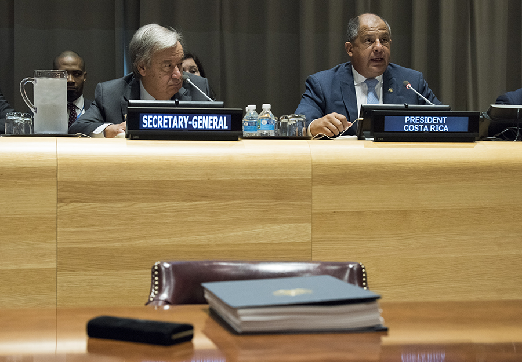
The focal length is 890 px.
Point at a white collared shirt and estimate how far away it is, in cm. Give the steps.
Position in the image: (364, 88)
Opposite edges: (352, 66), (379, 103)
Apparent span = sqrt((379 - 352)**2 + (103 - 66)**2) = 46 px
Physical span ~ 21.9 cm
Distance from the camera = focal length * physical span / apparent span = 890 * 21.9 / 46 = 423.7 cm
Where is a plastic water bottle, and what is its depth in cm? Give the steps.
Position in the image: (266, 122)
Opposite edges: (266, 103), (266, 135)
Apparent span = 135 - 103 = 32 px
Physical span ~ 11.8 cm
Distance from the camera = focal length * physical span / apparent span = 890 * 11.8 / 32 = 328.2 cm
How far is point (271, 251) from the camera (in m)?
2.828
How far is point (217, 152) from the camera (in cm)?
283.6
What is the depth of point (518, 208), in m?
2.936
